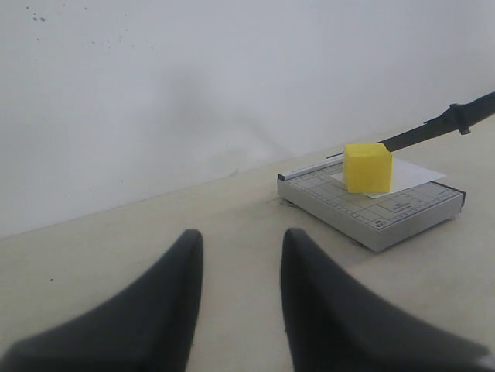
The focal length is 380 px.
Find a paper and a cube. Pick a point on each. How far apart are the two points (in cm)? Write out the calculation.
Paper: at (407, 174), depth: about 63.5 cm
Cube: at (366, 160), depth: about 56.8 cm
Gap across the image: about 9.1 cm
Depth gap = 63.5 - 56.8 = 6.7 cm
Total distance = sqrt(gap across the image^2 + depth gap^2) = sqrt(9.1^2 + 6.7^2) = 11.3 cm
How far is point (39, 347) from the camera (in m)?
0.05
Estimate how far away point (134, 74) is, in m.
0.62
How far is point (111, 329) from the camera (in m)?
0.06
